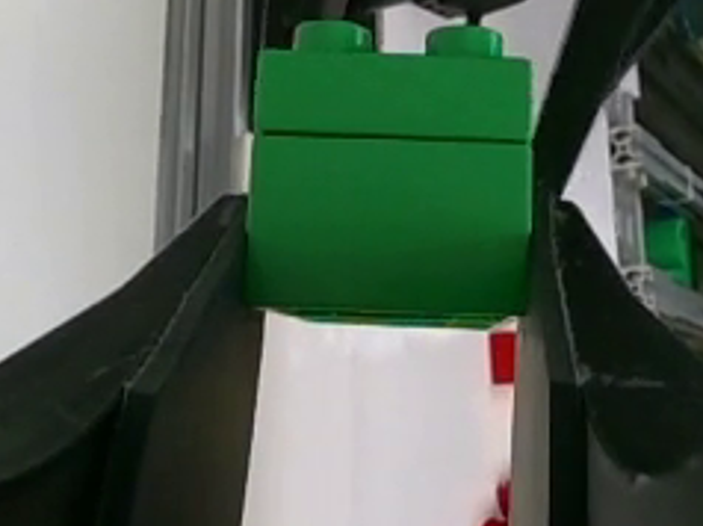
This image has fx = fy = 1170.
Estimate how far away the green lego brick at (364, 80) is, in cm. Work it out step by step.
Real size ~ 3.2 cm
Endpoints: (259, 77), (530, 86)
Apparent size = sqrt((530 - 259)**2 + (86 - 77)**2) = 271 px
Depth = focal length * real size / apparent size = 1170 * 3.2 / 271 = 13.8 cm
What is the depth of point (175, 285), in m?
0.116
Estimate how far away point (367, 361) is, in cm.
58.2
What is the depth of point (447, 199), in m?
0.132
